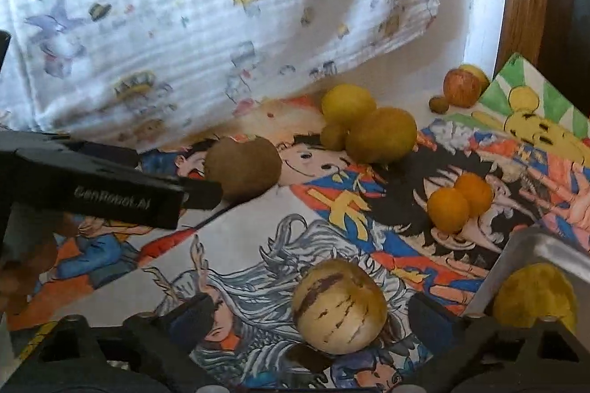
[INFO] required jaw opening for the kiwi at (246, 169): 6.1cm
[INFO] width of the round tan fruit at (338, 304) in scene: 4.5cm
[INFO] deeper of the round tan fruit at (338, 304) and the yellow fruit at (348, 102): The yellow fruit
